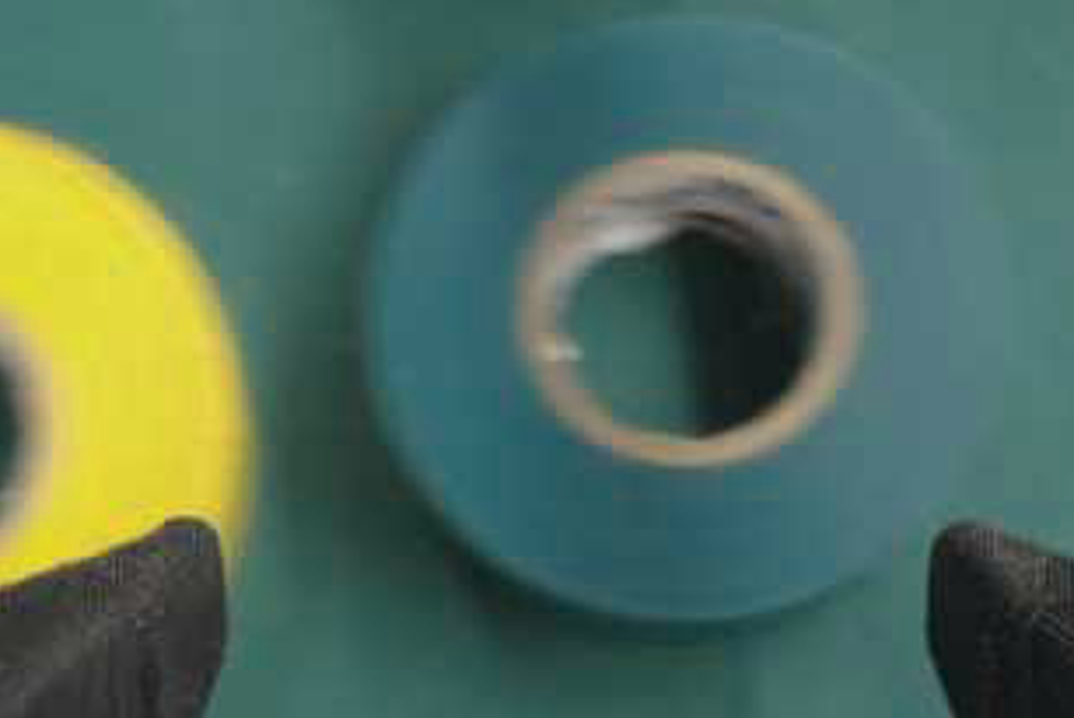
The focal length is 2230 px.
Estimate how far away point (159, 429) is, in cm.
24.1
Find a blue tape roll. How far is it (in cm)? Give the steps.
Pixel: (683, 537)
Edges: (369, 318), (998, 318)
Size in the image = 998 - 369 = 629 px
Physical size ~ 7.0 cm
Depth = focal length * physical size / size in the image = 2230 * 7.0 / 629 = 24.8 cm
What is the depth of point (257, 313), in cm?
26.3
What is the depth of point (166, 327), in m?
0.243
